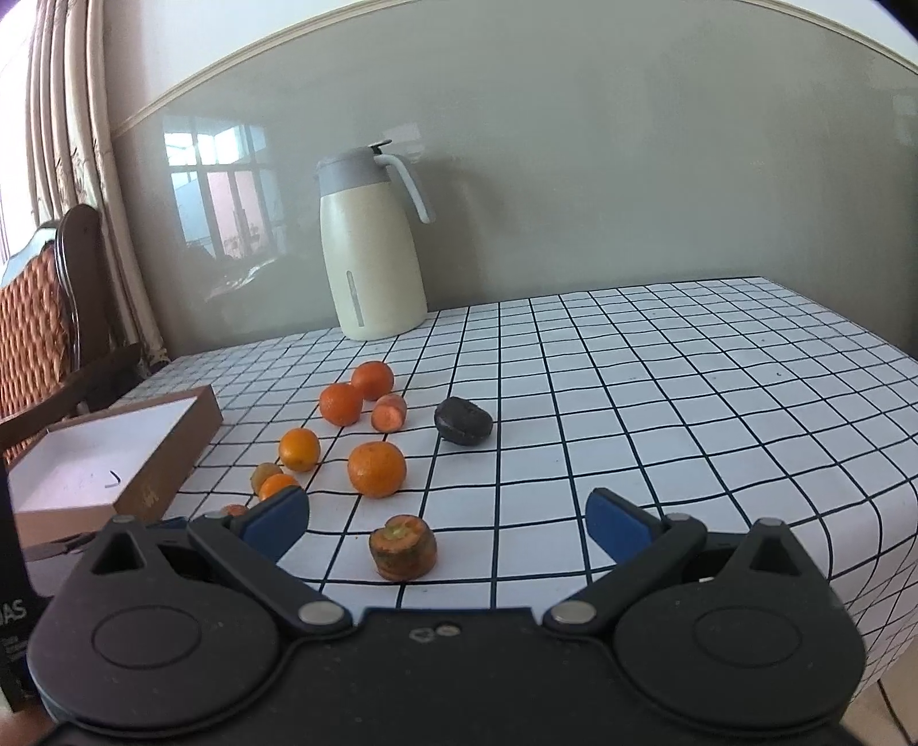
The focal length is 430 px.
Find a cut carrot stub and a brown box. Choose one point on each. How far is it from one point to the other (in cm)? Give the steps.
Cut carrot stub: pixel (390, 410), depth ≈ 35.2 cm
Brown box: pixel (93, 467), depth ≈ 38.2 cm
Offset across the image ≈ 39.3 cm
Depth offset = 38.2 - 35.2 = 3.0 cm
Straight-line distance = sqrt(offset across the image^2 + depth offset^2) = sqrt(39.3^2 + 3.0^2) = 39.4 cm
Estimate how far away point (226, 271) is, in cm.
72.5
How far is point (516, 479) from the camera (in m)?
0.275
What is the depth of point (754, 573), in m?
0.057
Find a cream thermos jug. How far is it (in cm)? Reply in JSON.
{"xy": [368, 247], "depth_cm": 54.8}
